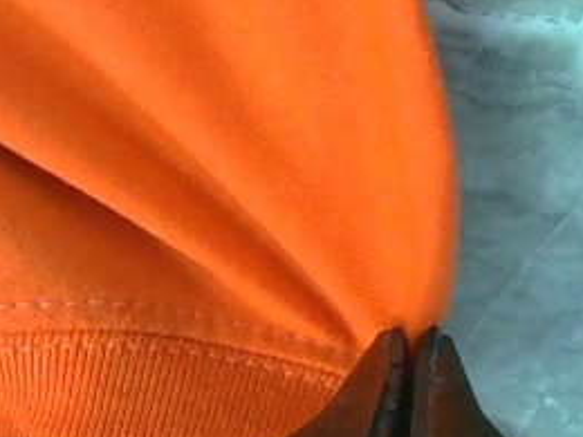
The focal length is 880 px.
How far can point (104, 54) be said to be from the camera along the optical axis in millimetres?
152

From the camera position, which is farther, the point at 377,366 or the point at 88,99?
the point at 88,99

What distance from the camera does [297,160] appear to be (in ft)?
0.496

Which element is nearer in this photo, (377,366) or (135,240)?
(377,366)

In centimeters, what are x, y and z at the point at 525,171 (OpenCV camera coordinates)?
(4.1, -0.8, 15.2)

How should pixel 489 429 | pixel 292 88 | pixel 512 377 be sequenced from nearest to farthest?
pixel 489 429 → pixel 292 88 → pixel 512 377

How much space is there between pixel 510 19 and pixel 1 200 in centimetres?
9.3

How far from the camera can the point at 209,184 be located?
158mm

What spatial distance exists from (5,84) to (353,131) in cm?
5.9

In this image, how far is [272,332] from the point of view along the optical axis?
6.41 inches

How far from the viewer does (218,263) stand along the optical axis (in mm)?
160

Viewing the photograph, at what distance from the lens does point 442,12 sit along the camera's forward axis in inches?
5.58

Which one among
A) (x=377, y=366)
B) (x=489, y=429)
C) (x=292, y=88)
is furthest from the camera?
(x=292, y=88)

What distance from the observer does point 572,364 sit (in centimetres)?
17.0

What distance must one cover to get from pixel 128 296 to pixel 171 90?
3.8cm

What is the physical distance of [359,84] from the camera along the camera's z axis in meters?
0.143

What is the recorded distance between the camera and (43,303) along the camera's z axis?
164mm

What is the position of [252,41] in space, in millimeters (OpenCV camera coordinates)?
(-6, -28, 146)

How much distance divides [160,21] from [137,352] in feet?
0.188

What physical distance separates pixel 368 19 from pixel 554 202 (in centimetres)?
4.8

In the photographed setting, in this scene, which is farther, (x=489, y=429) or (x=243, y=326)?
(x=243, y=326)

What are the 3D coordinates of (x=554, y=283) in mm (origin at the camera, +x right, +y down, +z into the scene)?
(50, 12, 162)
